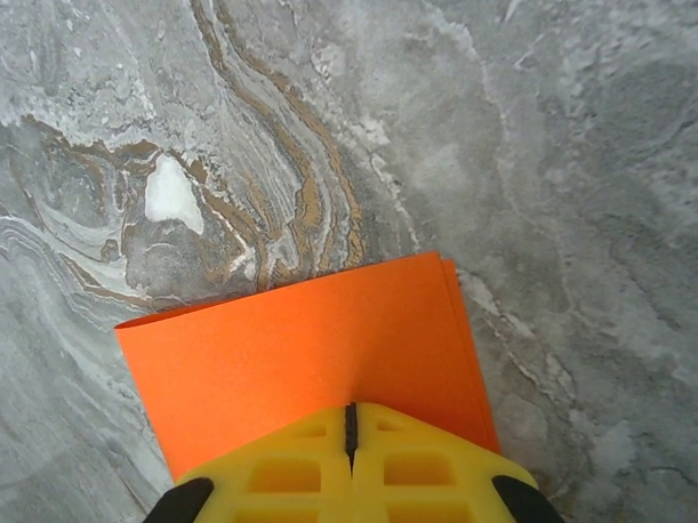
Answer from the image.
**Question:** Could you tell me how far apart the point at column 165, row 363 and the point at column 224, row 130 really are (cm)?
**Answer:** 6.5

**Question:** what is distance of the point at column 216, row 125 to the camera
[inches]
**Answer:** 3.8

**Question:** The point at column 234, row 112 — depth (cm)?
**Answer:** 9.4

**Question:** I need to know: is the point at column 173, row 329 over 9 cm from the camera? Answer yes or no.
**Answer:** Yes.

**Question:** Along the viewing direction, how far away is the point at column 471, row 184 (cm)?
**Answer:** 7.3

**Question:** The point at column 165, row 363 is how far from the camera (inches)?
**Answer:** 4.7

